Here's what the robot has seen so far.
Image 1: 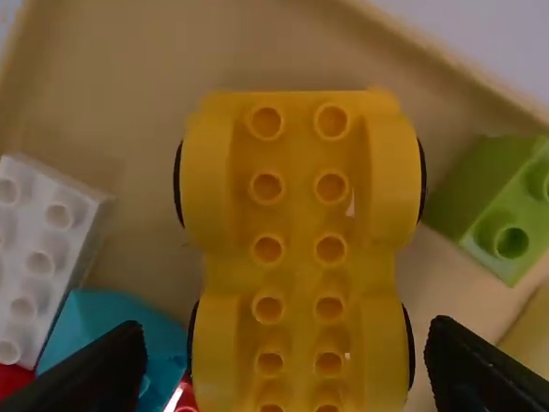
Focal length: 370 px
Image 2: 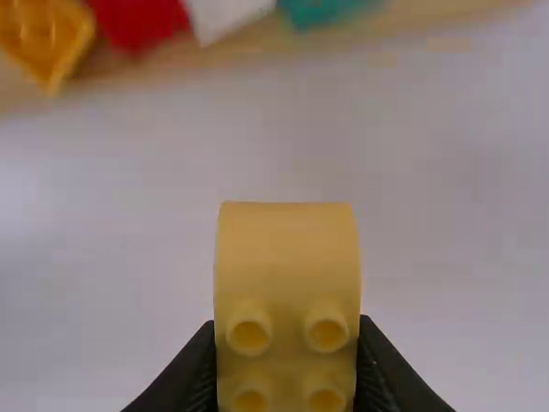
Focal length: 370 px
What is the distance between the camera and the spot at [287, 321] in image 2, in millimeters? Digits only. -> 77
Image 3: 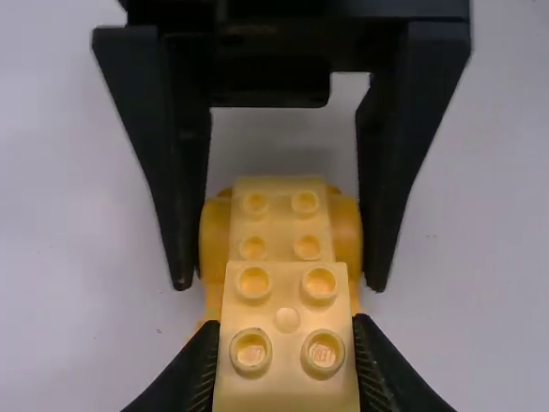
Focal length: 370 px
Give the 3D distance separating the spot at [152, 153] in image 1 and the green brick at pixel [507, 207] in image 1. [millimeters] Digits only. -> 107
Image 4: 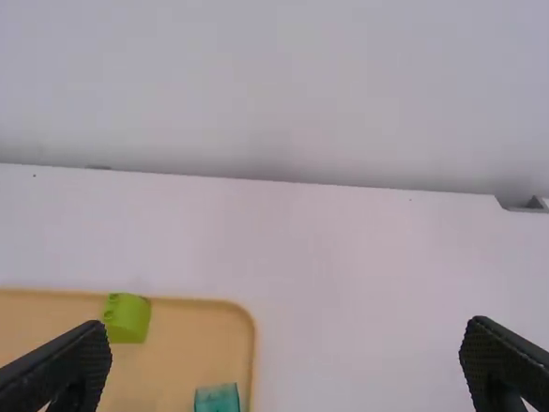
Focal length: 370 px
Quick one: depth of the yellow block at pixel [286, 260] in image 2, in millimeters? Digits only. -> 78
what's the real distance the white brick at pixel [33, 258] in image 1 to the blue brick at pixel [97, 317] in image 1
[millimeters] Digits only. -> 27
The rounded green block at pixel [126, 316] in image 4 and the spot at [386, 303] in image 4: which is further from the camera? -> spot at [386, 303] in image 4
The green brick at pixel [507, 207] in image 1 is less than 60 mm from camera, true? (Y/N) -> N
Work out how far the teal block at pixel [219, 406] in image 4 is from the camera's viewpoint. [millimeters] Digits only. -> 277
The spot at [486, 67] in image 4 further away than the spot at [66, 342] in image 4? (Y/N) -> Y
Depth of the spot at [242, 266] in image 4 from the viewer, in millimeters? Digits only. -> 390
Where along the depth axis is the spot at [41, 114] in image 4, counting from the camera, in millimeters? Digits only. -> 462
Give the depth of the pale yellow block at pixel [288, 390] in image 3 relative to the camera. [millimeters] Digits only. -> 79
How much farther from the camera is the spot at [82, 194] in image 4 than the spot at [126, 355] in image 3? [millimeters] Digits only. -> 323
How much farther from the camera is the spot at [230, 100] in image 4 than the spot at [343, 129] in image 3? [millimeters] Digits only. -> 247
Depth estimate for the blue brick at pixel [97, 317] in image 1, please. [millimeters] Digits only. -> 112
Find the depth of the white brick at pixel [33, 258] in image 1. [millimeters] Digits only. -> 113
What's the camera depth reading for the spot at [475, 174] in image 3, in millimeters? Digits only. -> 178
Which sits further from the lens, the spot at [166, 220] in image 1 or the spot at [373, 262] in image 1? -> spot at [166, 220] in image 1
